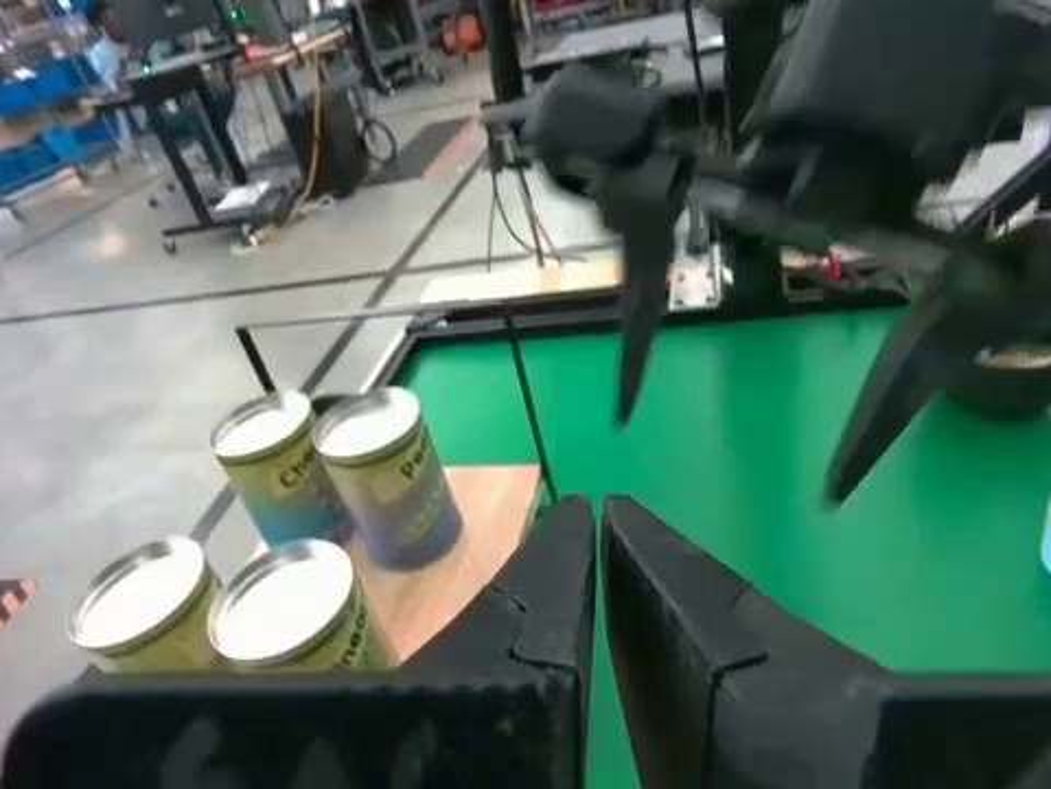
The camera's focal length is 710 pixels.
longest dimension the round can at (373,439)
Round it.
A ruler laid along the round can at (373,439) would read about 11 cm.
